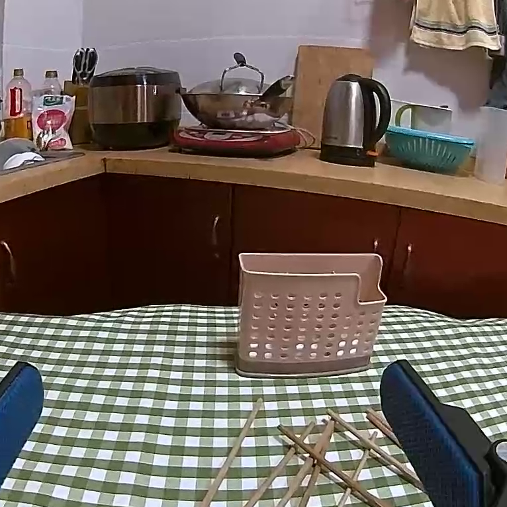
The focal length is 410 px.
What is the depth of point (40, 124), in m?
1.156
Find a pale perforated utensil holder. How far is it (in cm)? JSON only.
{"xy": [310, 313], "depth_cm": 46.8}
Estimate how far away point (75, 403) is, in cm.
44.0
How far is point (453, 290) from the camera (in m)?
0.777
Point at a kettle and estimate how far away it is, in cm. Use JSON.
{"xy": [353, 124], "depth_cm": 94.5}
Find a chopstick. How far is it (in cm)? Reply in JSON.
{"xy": [214, 486], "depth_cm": 33.7}
